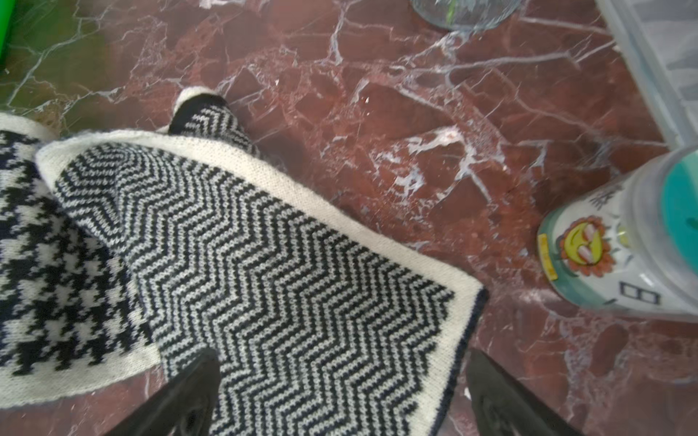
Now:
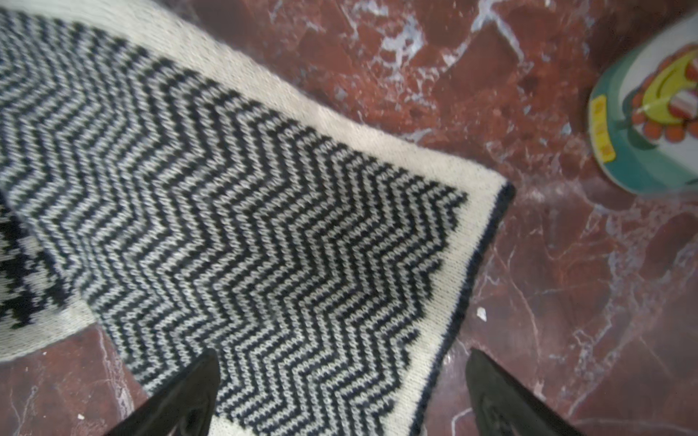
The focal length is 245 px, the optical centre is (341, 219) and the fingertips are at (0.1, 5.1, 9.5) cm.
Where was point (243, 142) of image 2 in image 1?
[301, 243]
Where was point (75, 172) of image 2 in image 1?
[183, 251]
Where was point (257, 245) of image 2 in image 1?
[298, 316]
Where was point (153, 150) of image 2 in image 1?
[243, 244]
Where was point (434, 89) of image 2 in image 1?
[430, 214]
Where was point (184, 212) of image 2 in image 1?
[253, 287]
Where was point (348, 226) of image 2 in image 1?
[365, 308]
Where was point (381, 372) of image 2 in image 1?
out of view
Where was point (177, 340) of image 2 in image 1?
[221, 390]
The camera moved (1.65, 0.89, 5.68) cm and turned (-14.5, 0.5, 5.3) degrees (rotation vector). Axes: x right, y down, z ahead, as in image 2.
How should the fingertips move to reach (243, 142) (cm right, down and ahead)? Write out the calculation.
Match in image 1: (301, 243)
Lens distortion: small
Corrected for the turn = (301, 243) rotated by (14.5, -0.5, -5.3) degrees = (298, 184)
Parallax in x = 298 - 243 = 55 px
Pixels from centre = 298 - 341 = -43 px
Depth = (focal length * move right - pixels from centre * move ahead) / parallax = (245 * 1.65 - (-43) * 5.68) / 55 = (404.25 - (-244.24)) / 55 = 648.49 / 55 = 11.8 cm
Right of the camera ≈ -4.7 cm
Down from the camera ≈ -3.5 cm
From the fingertips = (right, down, depth) - fingertips = (-4.7, -3.5, 11.8) - (0.1, 5.1, 9.5) = (-4.8, -8.6, 2.3) cm
Between the fingers? no
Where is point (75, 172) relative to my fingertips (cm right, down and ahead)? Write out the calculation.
Match in image 1: (183, 251)
Lens distortion: small
Corrected for the turn = (183, 251) rotated by (14.5, -0.5, -5.3) degrees = (182, 203)
Parallax in x = 182 - 75 = 107 px
Pixels from centre = 182 - 341 = -159 px
Depth = (focal length * move right - pixels from centre * move ahead) / parallax = (245 * 1.65 - (-159) * 5.68) / 107 = (404.25 - (-903.12)) / 107 = 1307.37 / 107 = 12.2 cm
Right of the camera ≈ -13.3 cm
Down from the camera ≈ -2.2 cm
From the fingertips = (right, down, depth) - fingertips = (-13.3, -2.2, 12.2) - (0.1, 5.1, 9.5) = (-13.4, -7.3, 2.7) cm
Between the fingers? no
